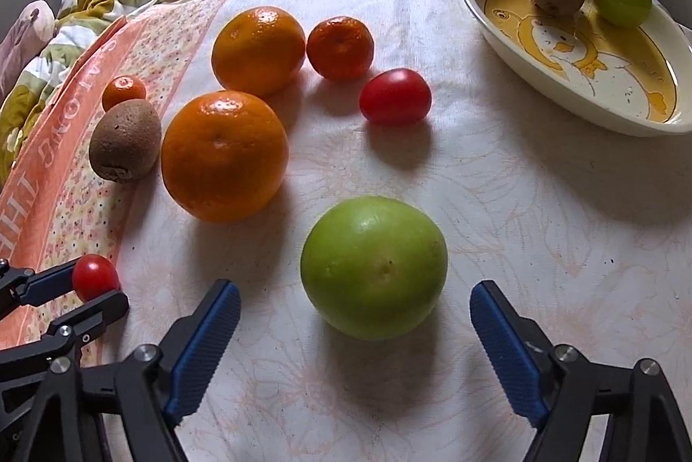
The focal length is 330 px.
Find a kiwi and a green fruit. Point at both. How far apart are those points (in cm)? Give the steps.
Kiwi: pixel (126, 136), depth ≈ 15.5 cm
Green fruit: pixel (375, 257), depth ≈ 9.5 cm
Offset across the image ≈ 14.6 cm
Depth offset = 15.5 - 9.5 = 6.0 cm
Straight-line distance = √(offset across the image² + depth offset²) = √(14.6² + 6.0²) = 15.8 cm
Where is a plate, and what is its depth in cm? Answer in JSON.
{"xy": [626, 80], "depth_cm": 15.4}
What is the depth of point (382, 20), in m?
0.207
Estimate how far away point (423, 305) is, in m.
0.099
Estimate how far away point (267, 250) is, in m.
0.150
